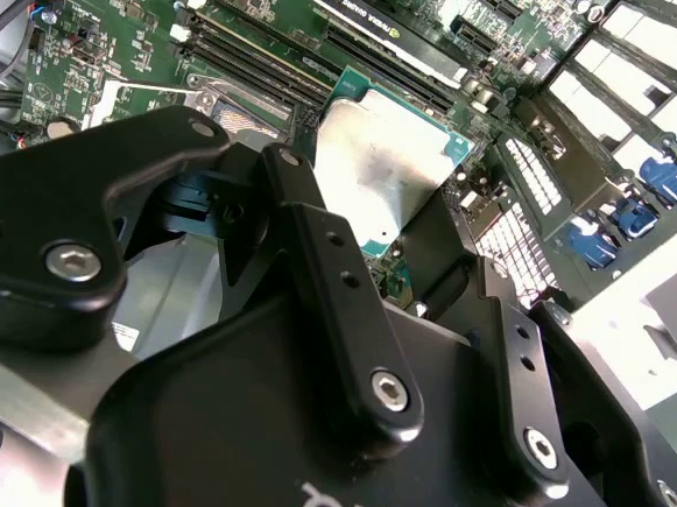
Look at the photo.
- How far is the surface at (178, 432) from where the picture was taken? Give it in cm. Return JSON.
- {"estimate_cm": 5.5}
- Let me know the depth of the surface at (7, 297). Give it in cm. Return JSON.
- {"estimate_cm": 5.6}
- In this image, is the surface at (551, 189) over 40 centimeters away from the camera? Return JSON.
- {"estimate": false}
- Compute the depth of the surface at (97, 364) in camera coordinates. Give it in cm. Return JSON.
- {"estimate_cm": 6.6}
